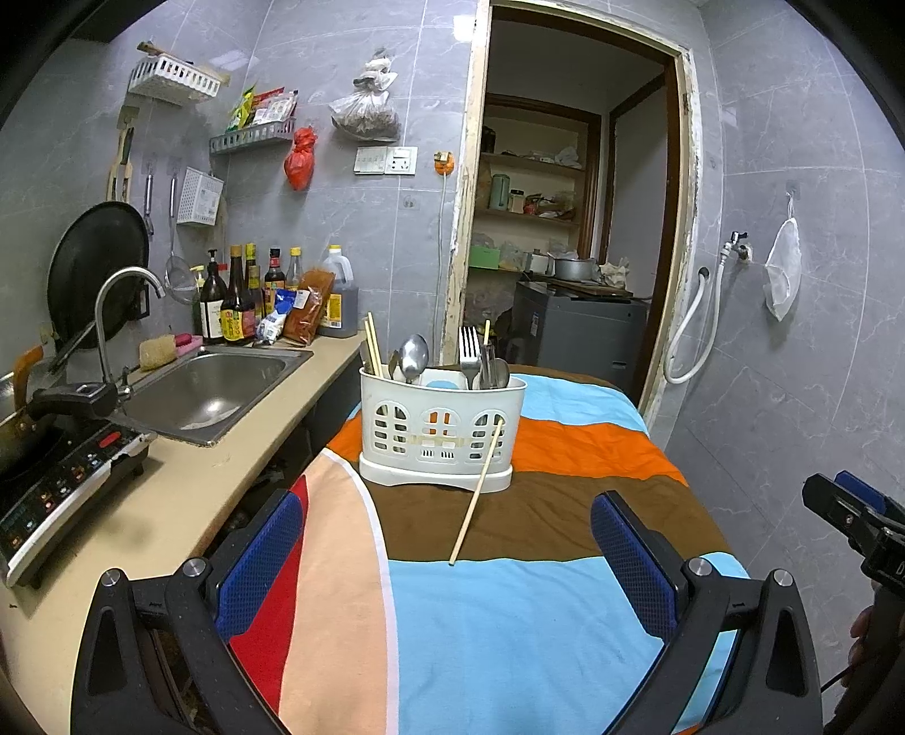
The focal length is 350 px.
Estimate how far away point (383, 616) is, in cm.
23.5
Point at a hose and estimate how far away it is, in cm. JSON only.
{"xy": [721, 264], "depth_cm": 70.6}
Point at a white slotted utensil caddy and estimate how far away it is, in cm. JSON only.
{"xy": [419, 432], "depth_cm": 37.4}
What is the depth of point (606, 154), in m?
1.65
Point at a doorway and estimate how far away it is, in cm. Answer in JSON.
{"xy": [614, 228], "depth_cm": 170.9}
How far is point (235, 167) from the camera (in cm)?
77.8
